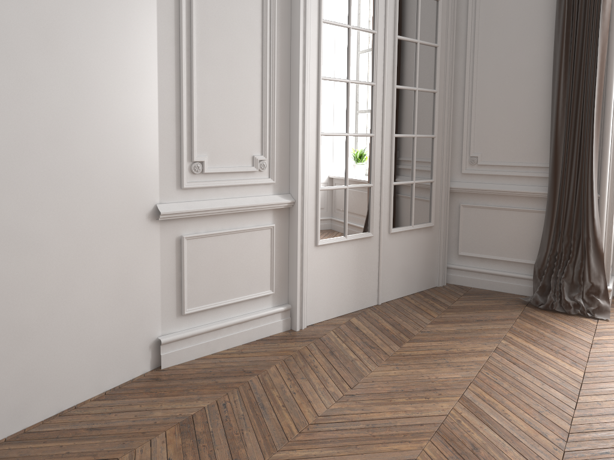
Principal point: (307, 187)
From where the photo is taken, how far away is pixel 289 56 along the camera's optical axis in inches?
120

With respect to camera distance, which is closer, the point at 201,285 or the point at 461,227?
the point at 201,285

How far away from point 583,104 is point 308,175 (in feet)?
6.56

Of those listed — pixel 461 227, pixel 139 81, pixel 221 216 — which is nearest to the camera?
pixel 139 81

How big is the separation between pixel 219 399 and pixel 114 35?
1.66 meters

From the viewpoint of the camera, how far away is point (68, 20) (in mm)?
2119

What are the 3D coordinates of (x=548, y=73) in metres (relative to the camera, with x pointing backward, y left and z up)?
(-3.77, -1.72, 0.81)

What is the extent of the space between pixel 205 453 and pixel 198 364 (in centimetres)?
78

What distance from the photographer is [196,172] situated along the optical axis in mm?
2694

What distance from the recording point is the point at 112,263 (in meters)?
2.37

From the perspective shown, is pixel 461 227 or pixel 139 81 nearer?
pixel 139 81

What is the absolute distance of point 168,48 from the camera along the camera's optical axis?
2.55 meters

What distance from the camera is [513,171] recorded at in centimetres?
395

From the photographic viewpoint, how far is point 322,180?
324cm

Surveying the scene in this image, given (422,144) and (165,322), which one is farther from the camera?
(422,144)

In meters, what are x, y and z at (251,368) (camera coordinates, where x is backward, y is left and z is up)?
(-2.64, 0.28, -0.90)

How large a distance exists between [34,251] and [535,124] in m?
3.32

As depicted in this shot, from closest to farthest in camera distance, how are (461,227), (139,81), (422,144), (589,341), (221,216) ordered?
(139,81) → (221,216) → (589,341) → (422,144) → (461,227)

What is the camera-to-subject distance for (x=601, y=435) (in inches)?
81.5

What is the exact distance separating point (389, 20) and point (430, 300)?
197 centimetres

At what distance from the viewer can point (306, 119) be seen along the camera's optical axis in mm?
3073

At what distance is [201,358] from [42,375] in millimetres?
819

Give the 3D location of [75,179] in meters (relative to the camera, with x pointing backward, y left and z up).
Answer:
(-2.19, 0.96, 0.03)
